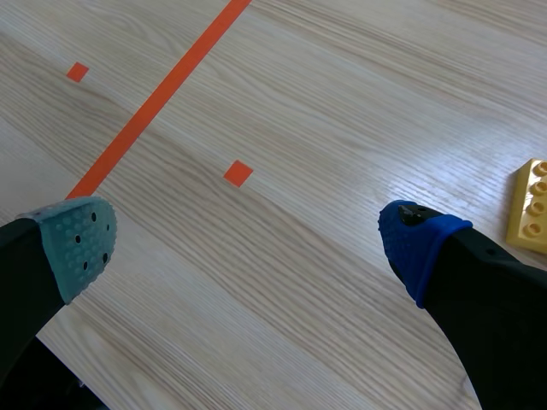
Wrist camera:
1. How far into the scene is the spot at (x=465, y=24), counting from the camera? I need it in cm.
The camera is separated from the spot at (x=465, y=24) by 31.0 cm.
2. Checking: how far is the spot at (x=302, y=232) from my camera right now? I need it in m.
From the viewpoint of this photo, the spot at (x=302, y=232) is 0.275 m away.
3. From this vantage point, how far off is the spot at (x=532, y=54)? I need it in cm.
The distance from the camera to the spot at (x=532, y=54) is 29.4 cm.
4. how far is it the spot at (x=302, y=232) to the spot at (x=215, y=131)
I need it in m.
Measured point to point, the spot at (x=302, y=232) and the spot at (x=215, y=131) are 0.125 m apart.
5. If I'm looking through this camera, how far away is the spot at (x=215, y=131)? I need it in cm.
Along the camera's viewing axis, the spot at (x=215, y=131) is 31.0 cm out.
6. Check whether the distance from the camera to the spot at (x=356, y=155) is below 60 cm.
Yes
